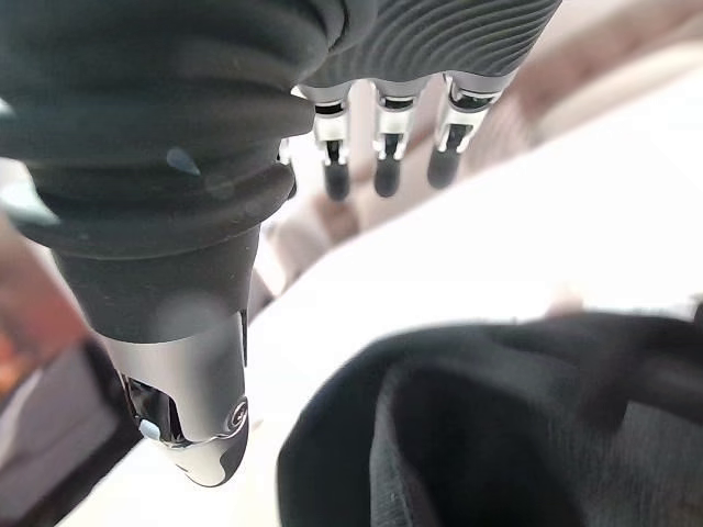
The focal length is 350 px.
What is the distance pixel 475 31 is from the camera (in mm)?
78

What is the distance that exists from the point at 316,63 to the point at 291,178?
0.072 ft

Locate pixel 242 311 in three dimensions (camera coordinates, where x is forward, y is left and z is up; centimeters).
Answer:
(7.7, 2.2, -0.7)

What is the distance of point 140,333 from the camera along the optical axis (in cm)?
6.9

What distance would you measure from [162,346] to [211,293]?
0.017 m

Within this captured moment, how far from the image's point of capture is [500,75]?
9.8 centimetres

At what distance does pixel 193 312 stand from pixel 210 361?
0.046 ft

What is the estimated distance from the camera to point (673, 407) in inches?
3.79

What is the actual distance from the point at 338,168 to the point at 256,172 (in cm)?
10.9

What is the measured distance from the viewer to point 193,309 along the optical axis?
6.7 cm

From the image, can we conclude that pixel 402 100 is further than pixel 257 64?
Yes

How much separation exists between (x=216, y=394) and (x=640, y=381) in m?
0.116

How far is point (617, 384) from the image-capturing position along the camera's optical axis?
0.322 ft

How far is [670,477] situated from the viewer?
8.7 cm

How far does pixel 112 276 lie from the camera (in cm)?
6.0

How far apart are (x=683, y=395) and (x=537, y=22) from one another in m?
0.107

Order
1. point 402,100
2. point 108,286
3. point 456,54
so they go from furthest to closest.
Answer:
point 402,100 > point 456,54 > point 108,286

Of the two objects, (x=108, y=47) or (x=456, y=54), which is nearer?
(x=108, y=47)

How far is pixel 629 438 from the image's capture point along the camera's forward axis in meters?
0.092

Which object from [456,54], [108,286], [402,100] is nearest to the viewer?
[108,286]

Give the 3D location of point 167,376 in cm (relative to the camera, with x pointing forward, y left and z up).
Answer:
(7.4, 3.7, -2.1)

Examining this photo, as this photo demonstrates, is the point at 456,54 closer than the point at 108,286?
No

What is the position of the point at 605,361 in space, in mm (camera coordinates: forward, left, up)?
(102, -78, -25)
